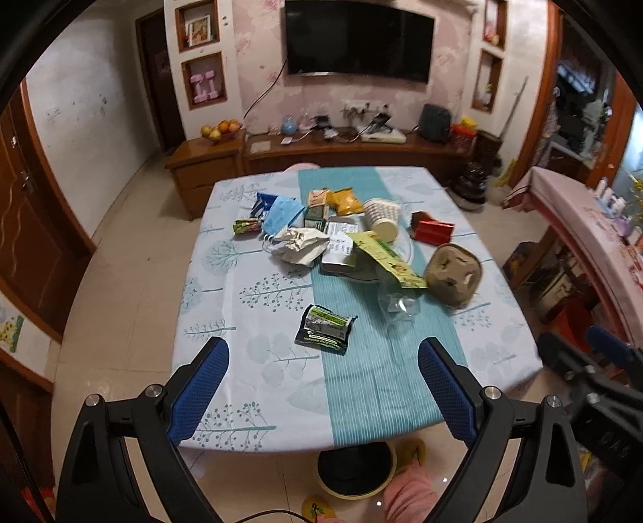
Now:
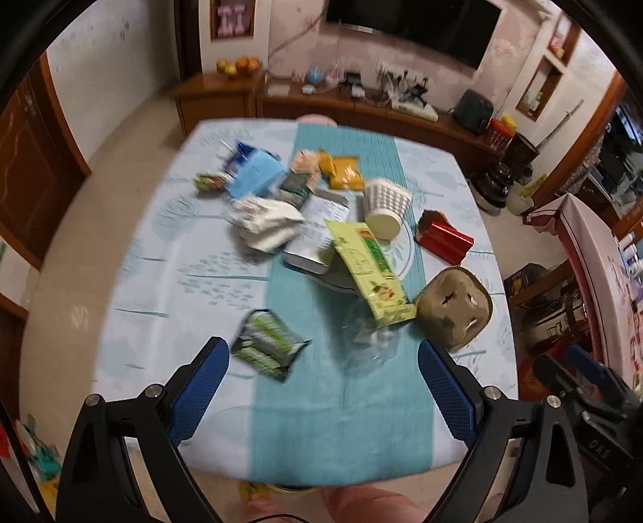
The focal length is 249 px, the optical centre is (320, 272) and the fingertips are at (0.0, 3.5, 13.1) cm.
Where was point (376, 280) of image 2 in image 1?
[391, 262]
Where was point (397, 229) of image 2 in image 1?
[396, 231]
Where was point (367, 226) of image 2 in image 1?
[374, 232]
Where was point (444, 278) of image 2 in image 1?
[439, 254]
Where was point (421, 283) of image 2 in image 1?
[424, 264]
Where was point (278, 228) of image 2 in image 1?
[313, 245]
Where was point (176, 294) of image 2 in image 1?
[240, 311]
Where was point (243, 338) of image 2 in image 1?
[306, 328]
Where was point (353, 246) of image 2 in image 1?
[369, 244]
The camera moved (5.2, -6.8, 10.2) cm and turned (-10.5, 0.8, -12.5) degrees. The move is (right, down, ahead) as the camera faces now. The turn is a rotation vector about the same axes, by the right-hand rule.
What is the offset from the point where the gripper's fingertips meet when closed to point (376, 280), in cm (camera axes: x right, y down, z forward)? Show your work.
In image 1: (391, 262)
Lens distortion: small
With the camera's turn undone = (391, 262) rotated by (10.5, -0.8, 12.5) degrees = (394, 232)
Disparity in y = 232 − 280 = -48 px
Pixels from centre = 232 − 272 = -40 px
Depth = (focal length × move down − pixels from centre × move ahead) / disparity = (249 × (-6.8) − (-40) × 10.2) / (-48) = (-1693.2 − (-408)) / (-48) = -1285.2 / (-48) = 26.8 cm
Right of the camera = (x − centre x) × depth / focal length = (376 − 320) × 26.8 / 249 = 6.0 cm
Down from the camera = (y − centre y) × depth / focal length = (280 − 272) × 26.8 / 249 = 0.9 cm
From the fingertips = (right, down, depth) − fingertips = (6.0, 0.9, 26.8) − (0.0, 3.5, 13.1) = (6.0, -2.6, 13.7) cm
Between the fingers? no
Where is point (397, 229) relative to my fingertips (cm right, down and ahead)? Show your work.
In image 1: (396, 231)
Lens distortion: small
With the camera's turn undone = (396, 231) rotated by (10.5, -0.8, 12.5) degrees = (408, 201)
Disparity in y = 201 − 229 = -28 px
Pixels from centre = 201 − 272 = -71 px
Depth = (focal length × move down − pixels from centre × move ahead) / disparity = (249 × (-6.8) − (-71) × 10.2) / (-28) = (-1693.2 − (-724.2)) / (-28) = -969 / (-28) = 34.6 cm
Right of the camera ≈ 11.2 cm
Down from the camera ≈ -6.3 cm
From the fingertips = (right, down, depth) − fingertips = (11.2, -6.3, 34.6) − (0.0, 3.5, 13.1) = (11.2, -9.8, 21.5) cm
Between the fingers? no
